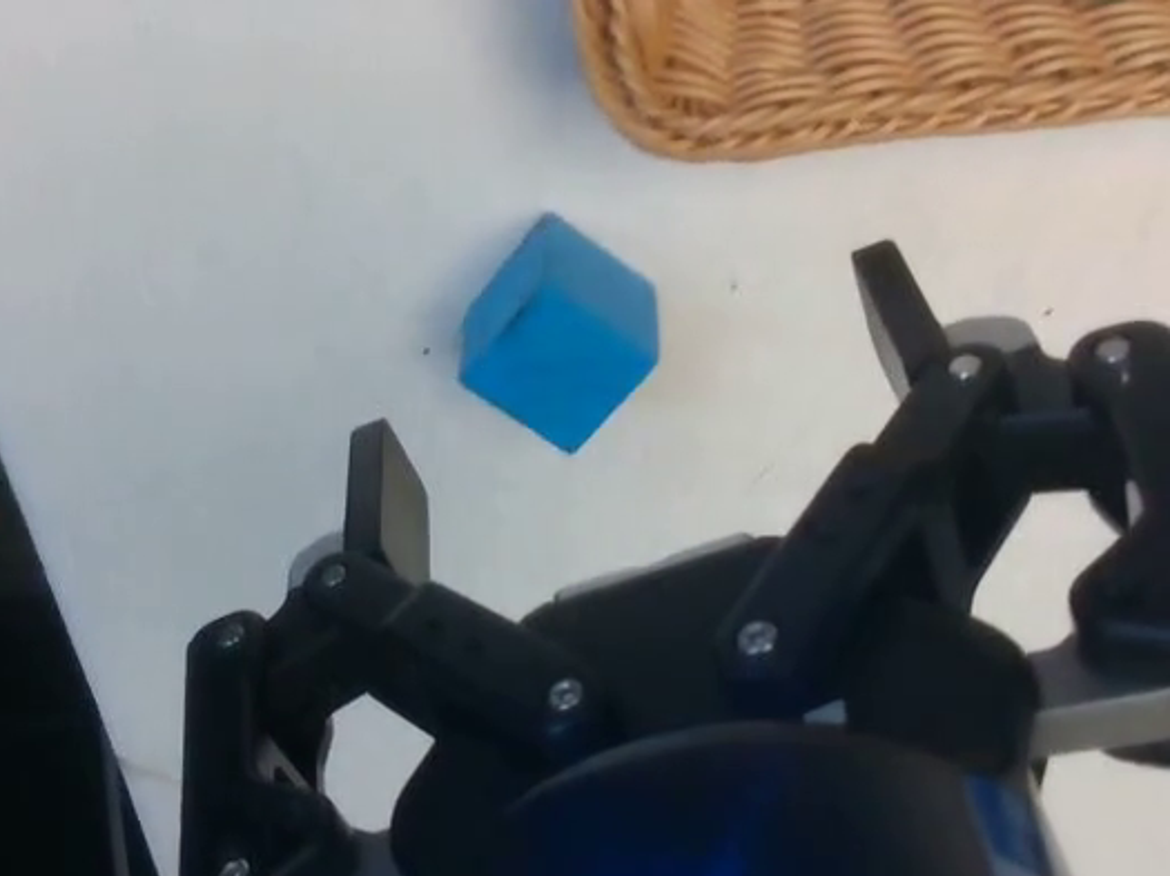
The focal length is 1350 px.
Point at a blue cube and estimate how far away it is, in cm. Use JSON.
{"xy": [562, 328], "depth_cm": 43.7}
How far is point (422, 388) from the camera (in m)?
0.516
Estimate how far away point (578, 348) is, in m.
0.440
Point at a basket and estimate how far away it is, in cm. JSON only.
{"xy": [703, 79], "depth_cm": 38.2}
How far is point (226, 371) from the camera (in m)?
0.520
